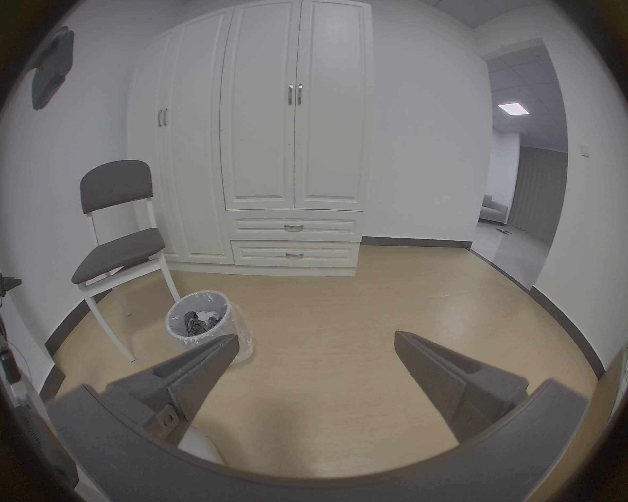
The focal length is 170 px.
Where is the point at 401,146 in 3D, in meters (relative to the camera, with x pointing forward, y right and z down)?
(1.223, 0.750, -0.898)

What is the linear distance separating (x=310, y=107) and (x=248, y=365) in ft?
3.868

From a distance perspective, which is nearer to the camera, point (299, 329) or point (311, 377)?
point (311, 377)

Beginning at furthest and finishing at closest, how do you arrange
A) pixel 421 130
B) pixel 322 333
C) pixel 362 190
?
pixel 421 130 > pixel 362 190 > pixel 322 333

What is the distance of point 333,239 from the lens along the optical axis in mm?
987

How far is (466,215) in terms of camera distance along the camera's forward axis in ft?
4.935

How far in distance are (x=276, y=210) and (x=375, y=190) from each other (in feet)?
3.109

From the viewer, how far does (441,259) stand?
4.628ft

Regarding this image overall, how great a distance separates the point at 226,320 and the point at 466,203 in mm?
2309

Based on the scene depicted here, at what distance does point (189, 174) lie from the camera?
78.9 centimetres

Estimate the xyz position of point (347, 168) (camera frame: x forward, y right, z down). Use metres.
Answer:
(0.824, 0.173, -0.433)

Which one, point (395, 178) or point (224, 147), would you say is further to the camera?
point (395, 178)

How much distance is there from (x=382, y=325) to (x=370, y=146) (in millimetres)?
901

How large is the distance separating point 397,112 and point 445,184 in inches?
32.94

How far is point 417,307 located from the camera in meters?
0.854

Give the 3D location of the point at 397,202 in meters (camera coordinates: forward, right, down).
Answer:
(1.448, 0.772, -0.455)

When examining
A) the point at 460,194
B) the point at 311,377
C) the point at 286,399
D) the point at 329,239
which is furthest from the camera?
the point at 460,194

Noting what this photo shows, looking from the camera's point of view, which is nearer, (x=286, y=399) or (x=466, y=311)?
(x=286, y=399)

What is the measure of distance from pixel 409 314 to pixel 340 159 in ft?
2.922

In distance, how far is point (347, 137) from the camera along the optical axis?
0.754 m

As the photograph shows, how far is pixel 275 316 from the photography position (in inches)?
31.27

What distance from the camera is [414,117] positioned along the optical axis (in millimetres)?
1093

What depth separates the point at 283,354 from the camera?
0.611 m
